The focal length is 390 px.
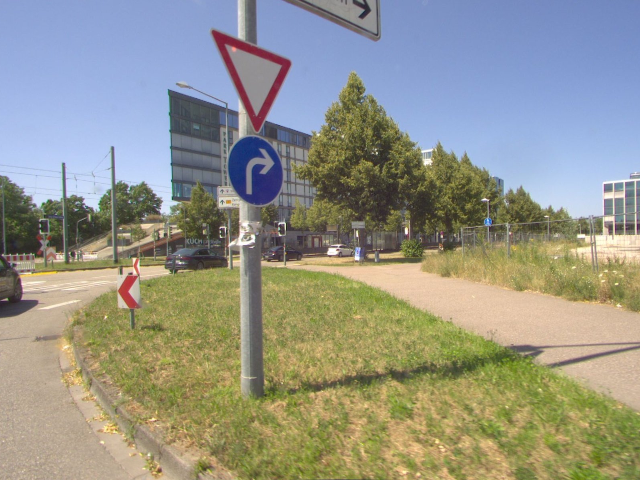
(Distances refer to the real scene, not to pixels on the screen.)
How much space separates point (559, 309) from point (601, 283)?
1.39 metres

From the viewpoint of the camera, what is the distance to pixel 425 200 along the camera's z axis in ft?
130

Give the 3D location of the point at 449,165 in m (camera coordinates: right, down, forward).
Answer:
(15.70, -8.66, 46.94)

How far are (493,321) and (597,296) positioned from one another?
305cm

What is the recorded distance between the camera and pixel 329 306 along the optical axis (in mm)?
8556

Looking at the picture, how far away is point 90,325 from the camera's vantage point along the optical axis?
22.1 feet

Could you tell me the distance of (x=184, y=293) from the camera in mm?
11346

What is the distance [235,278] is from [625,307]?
13.5 meters

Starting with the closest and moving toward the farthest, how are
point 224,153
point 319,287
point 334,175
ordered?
point 224,153 → point 319,287 → point 334,175

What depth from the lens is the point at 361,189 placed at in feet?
96.9

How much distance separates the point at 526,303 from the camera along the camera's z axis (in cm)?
885

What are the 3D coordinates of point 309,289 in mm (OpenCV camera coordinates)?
(-311, 1426, 11938)

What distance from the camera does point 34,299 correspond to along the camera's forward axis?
452 inches

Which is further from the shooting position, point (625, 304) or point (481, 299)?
point (481, 299)

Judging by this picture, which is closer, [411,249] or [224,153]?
[224,153]

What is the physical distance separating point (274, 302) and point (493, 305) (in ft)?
16.4

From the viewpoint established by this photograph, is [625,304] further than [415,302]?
No

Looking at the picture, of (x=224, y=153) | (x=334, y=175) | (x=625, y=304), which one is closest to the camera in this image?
(x=224, y=153)

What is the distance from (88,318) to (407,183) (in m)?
23.4

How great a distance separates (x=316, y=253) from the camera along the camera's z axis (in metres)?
46.4

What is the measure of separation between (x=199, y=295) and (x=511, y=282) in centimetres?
875

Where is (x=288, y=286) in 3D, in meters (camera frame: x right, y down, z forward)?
(-1.05, 1.51, 13.40)

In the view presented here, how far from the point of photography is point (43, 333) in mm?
7208
